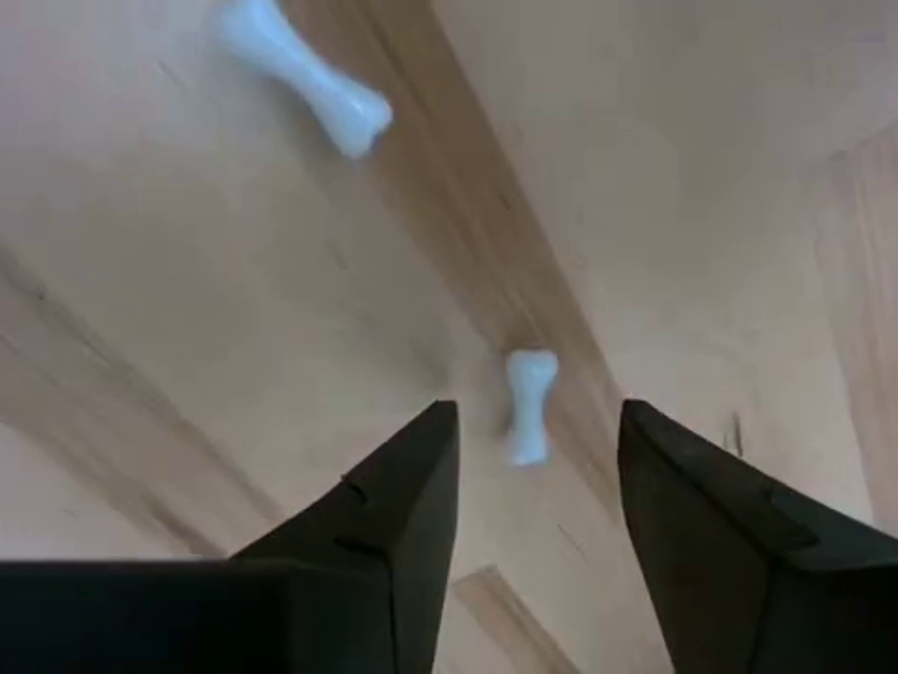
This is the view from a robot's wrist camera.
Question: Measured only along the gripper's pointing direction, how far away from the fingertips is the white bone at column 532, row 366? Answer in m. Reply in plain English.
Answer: 0.01 metres from the fingertips.

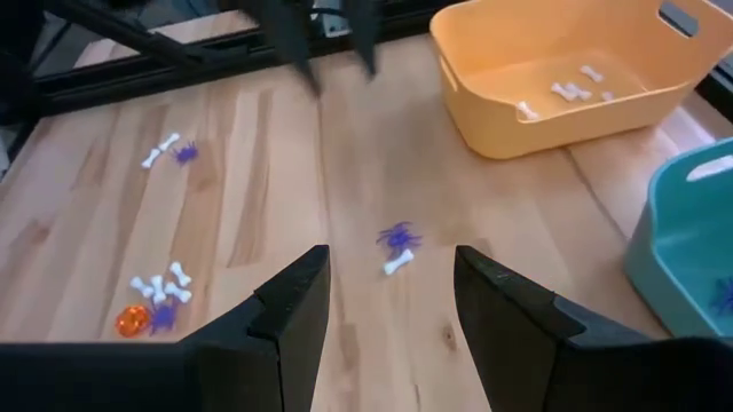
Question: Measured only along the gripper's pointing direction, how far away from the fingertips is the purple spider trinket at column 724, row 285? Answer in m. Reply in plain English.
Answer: 0.10 metres from the fingertips.

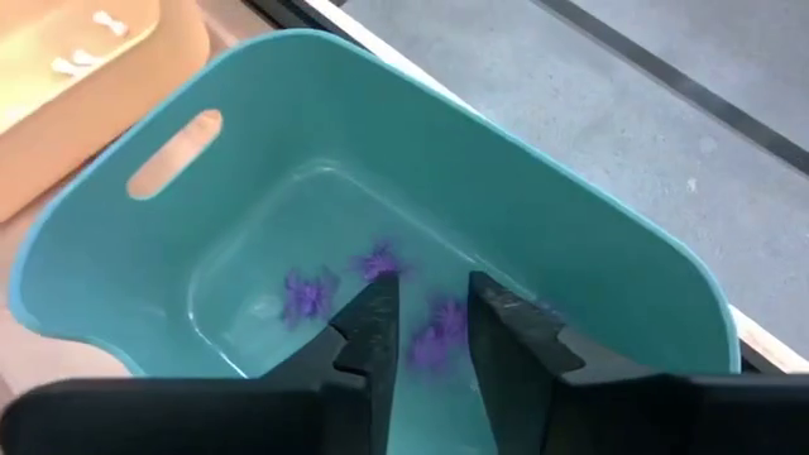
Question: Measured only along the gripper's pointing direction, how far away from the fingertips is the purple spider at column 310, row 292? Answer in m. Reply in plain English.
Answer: 0.08 metres from the fingertips.

